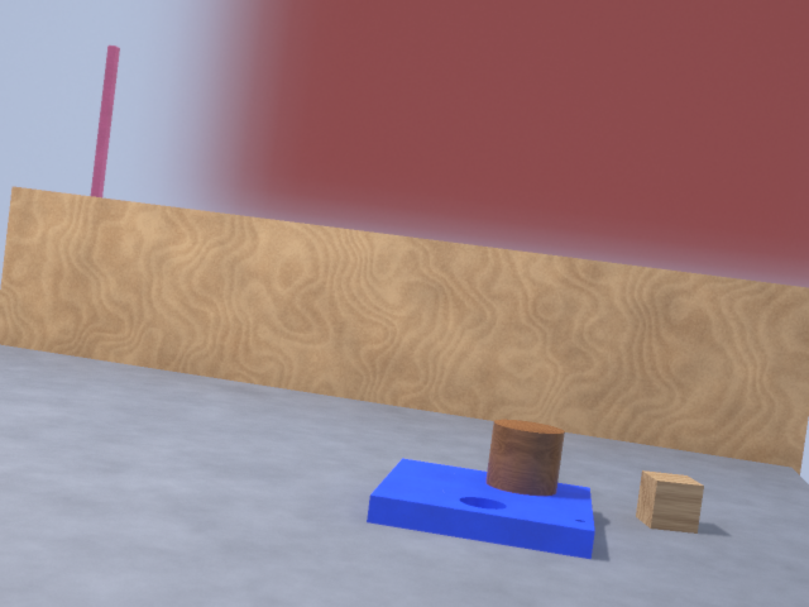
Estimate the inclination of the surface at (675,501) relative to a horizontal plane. Approx. 90 deg
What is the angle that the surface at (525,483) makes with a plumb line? Approx. 0 deg
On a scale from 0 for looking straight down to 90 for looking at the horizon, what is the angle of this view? Approx. 87 deg
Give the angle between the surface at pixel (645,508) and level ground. Approx. 90 deg
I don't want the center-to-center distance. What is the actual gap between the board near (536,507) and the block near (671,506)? Approx. 4.0 centimeters
